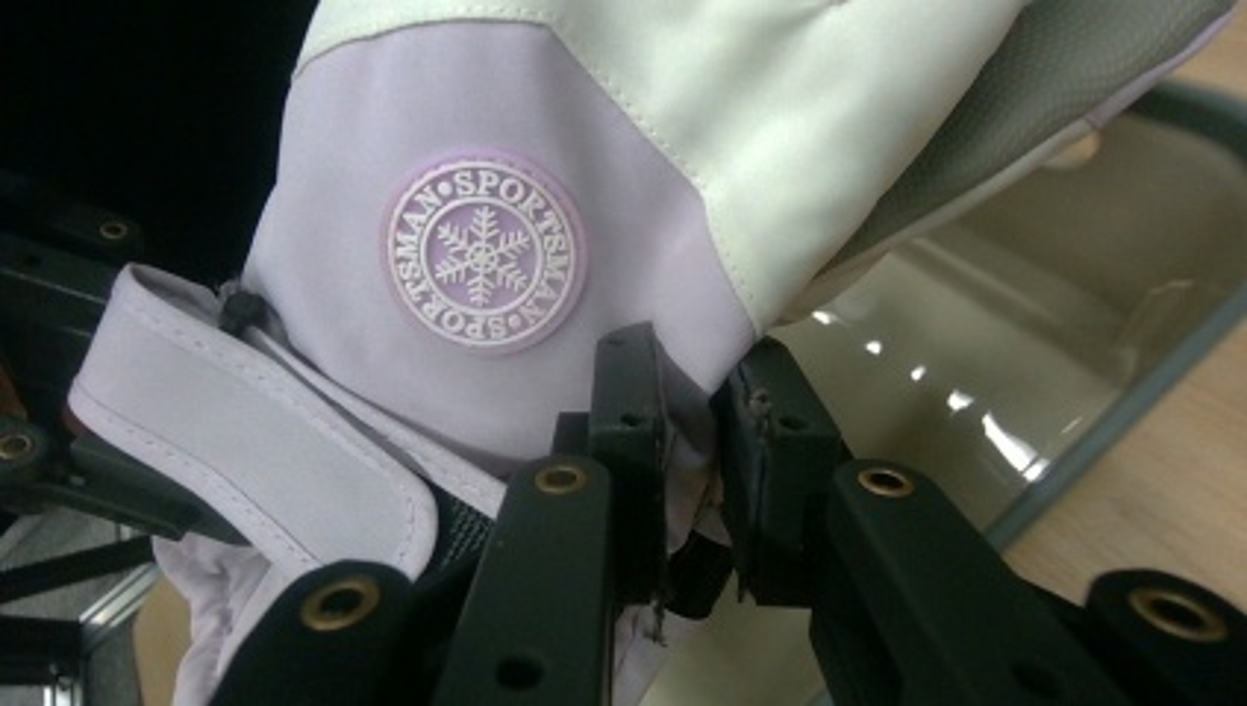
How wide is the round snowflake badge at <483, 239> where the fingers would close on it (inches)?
Around 1.2 in across.
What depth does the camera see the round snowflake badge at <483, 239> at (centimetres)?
Approximately 9.4 cm.
